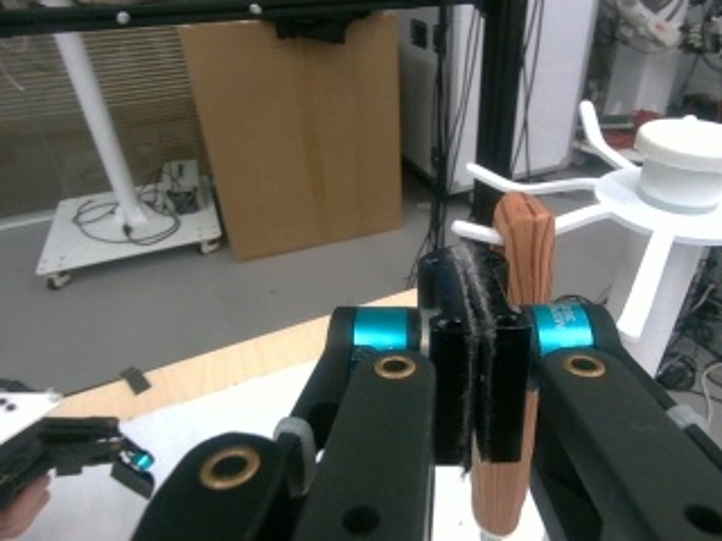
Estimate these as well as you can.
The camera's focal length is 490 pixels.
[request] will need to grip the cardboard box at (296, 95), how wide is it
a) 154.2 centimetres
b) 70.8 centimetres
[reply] b) 70.8 centimetres
